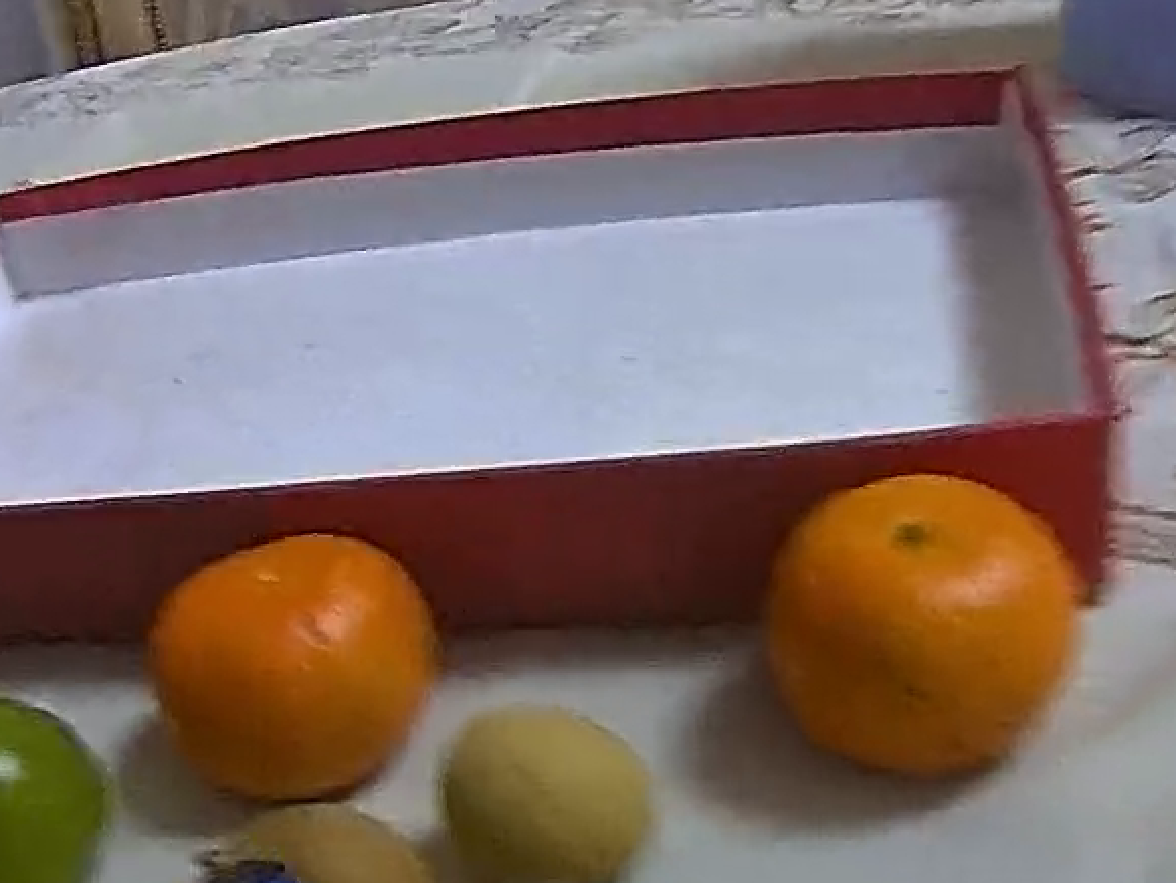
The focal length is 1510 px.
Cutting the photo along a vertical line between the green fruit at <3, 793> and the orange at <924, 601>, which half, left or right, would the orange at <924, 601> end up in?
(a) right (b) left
a
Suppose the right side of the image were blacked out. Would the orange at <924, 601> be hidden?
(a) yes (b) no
a
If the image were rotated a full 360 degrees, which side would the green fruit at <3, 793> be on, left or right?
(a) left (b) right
a
